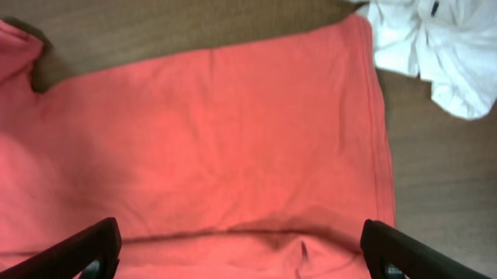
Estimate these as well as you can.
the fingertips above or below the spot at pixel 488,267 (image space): above
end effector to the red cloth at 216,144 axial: 7.2in
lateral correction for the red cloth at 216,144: left
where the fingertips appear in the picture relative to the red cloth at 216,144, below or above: below
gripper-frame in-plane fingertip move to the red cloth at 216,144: left 1.4in, then down 2.1in
